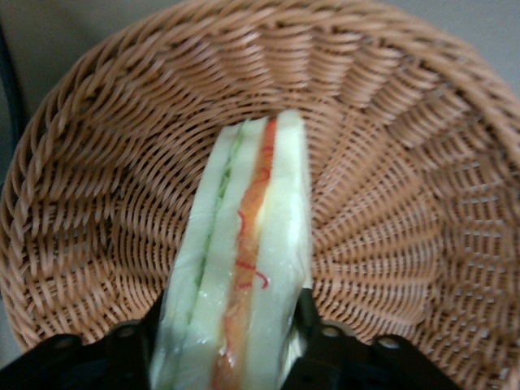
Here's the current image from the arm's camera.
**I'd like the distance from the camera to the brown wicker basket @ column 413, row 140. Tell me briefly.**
Estimated at 17.4cm.

